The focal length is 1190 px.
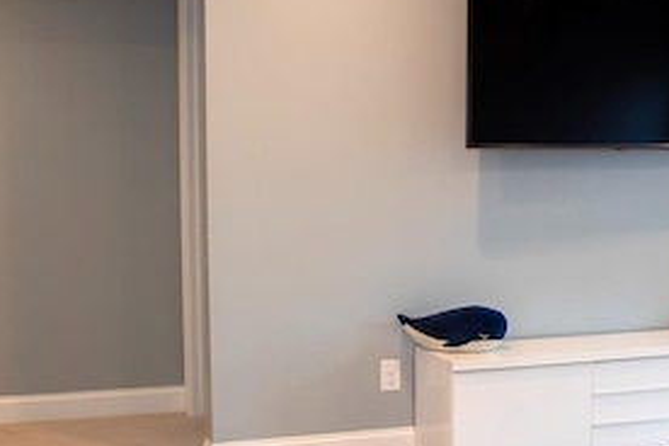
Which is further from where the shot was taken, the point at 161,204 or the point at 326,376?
the point at 161,204

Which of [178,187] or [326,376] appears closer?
[326,376]

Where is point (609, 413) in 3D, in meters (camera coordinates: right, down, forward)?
(1.11, 0.77, 4.69)

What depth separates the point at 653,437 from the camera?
15.7 ft

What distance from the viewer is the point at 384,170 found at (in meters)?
4.77

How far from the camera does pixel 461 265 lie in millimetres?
4890

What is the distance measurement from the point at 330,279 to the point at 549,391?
3.16 feet

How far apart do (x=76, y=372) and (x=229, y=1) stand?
2.08 meters

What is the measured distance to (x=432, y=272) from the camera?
4.85 m

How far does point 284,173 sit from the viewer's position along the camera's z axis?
4.65m

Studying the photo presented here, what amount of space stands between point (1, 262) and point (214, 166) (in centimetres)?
153

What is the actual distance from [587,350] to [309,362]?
1.12 m

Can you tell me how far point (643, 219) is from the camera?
5180 millimetres

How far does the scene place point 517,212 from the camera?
16.3ft

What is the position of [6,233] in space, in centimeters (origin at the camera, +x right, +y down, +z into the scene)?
(-150, 6, 558)

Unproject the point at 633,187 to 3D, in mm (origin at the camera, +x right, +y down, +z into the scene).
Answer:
(1315, -155, 5157)

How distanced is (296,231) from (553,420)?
4.11ft

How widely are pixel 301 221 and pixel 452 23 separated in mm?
1014

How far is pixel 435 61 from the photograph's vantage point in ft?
15.8

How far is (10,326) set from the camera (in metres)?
5.60

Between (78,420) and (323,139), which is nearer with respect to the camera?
(323,139)
